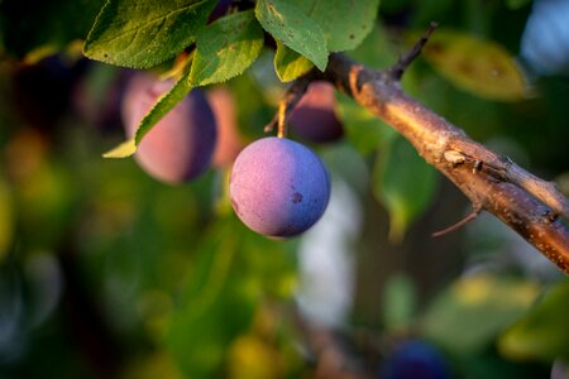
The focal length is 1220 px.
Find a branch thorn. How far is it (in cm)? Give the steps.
Position in the image: (411, 53)
Opposite edges: (392, 77), (436, 23)
Span in pixels = √((436 − 392)² + (77 − 23)²) = 70 px
Physical span ≈ 2.5 cm
Depth = focal length × physical span / span in pixels = 1220 × 2.5 / 70 = 43.6 cm
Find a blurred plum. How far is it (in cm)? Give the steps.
Position in the image: (172, 132)
Opposite edges: (134, 76), (199, 174)
Span in pixels = √((199 − 134)² + (174 − 76)²) = 118 px
Physical span ≈ 4.9 cm
Depth = focal length × physical span / span in pixels = 1220 × 4.9 / 118 = 50.7 cm
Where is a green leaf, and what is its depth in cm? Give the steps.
Position in the image: (476, 311)
Opposite edges: (424, 335), (536, 284)
Span in pixels = √((536 − 424)² + (335 − 284)²) = 123 px
Physical span ≈ 7.4 cm
Depth = focal length × physical span / span in pixels = 1220 × 7.4 / 123 = 73.4 cm
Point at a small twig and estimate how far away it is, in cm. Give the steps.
Position in the image: (288, 104)
Opposite edges: (269, 132), (309, 72)
Span in pixels = √((309 − 269)² + (132 − 72)²) = 72 px
Physical span ≈ 2.5 cm
Depth = focal length × physical span / span in pixels = 1220 × 2.5 / 72 = 42.4 cm
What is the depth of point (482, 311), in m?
0.727
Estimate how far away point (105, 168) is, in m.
0.905
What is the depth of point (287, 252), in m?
0.664
